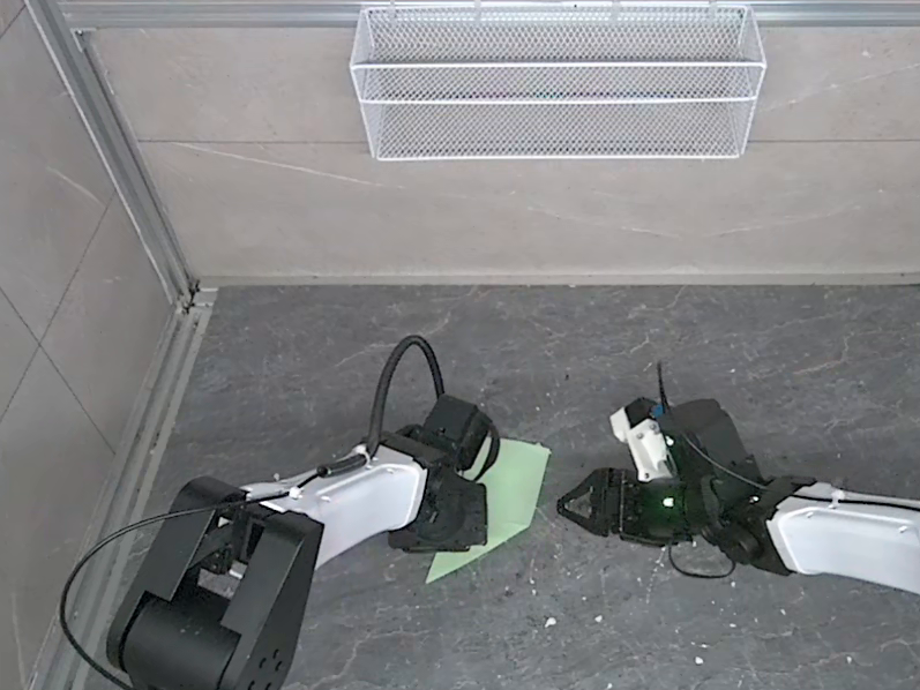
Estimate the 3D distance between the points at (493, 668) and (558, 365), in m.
0.416
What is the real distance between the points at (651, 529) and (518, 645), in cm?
20.0
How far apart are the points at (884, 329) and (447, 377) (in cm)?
61.7
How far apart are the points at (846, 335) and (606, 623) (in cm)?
54.7
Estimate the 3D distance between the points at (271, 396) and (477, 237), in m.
0.362
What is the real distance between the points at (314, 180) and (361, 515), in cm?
65.4
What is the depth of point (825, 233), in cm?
120.8
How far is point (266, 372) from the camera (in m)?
1.130
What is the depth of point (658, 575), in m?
0.942
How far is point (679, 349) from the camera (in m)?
1.161
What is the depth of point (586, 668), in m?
0.878
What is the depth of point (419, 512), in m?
0.706
